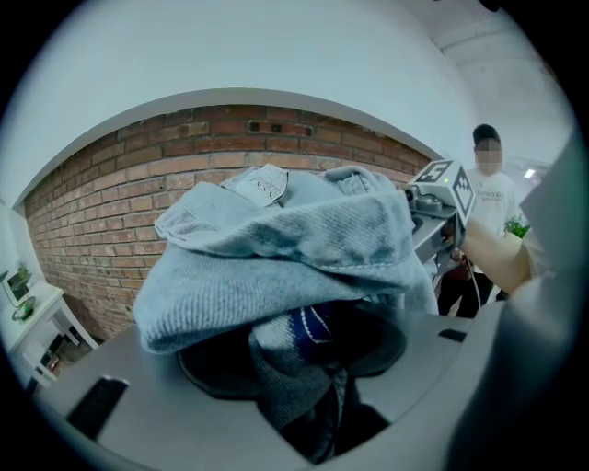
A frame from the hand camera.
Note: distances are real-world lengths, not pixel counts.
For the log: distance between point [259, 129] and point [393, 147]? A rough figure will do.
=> 651 millimetres
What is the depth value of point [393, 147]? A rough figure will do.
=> 552 millimetres
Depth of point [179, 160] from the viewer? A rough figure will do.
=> 360 millimetres
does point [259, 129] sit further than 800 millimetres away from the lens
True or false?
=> False
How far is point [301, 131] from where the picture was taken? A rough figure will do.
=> 436 millimetres
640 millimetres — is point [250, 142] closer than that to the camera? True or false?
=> True
